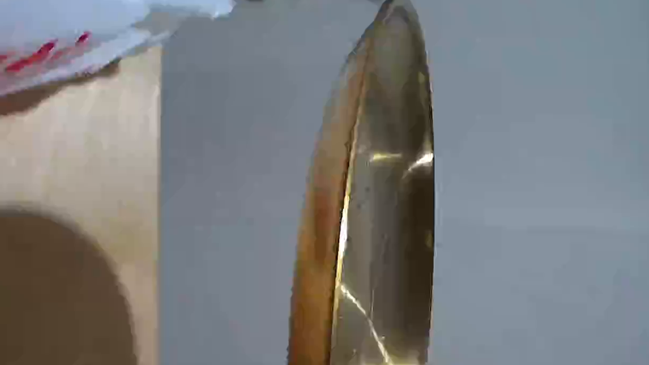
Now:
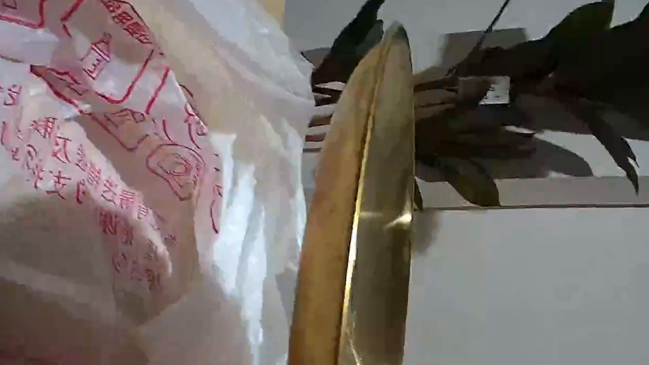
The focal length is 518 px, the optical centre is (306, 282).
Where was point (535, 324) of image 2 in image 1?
[499, 71]
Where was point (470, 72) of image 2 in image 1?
out of view
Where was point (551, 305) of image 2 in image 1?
[516, 51]
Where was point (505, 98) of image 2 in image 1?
out of view
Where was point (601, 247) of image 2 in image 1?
out of view
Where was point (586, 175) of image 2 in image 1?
out of view
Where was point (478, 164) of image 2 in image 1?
out of view
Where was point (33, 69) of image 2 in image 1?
out of view
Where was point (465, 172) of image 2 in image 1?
out of view
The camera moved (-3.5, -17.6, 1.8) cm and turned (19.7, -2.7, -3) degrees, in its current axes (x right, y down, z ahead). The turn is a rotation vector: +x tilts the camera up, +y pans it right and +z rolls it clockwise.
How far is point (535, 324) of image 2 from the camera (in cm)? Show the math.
Same point in image 1: (499, 71)
Lens distortion: too large to triangulate
Depth ≈ 144.7 cm
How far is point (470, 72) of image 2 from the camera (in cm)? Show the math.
Same point in image 1: out of view, so can't triangulate
Depth ≈ 127.9 cm
